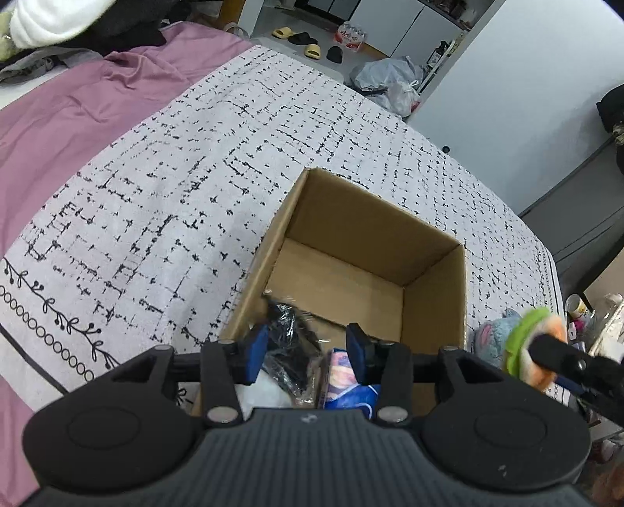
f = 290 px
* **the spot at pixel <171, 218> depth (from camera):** 240mm
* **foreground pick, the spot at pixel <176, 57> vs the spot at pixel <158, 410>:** the spot at pixel <158, 410>
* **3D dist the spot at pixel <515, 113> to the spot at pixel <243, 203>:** 1542mm
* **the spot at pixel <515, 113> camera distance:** 1066mm
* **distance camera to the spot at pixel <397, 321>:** 284mm
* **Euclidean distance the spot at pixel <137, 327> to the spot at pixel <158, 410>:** 166mm
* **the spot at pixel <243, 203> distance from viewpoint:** 292mm
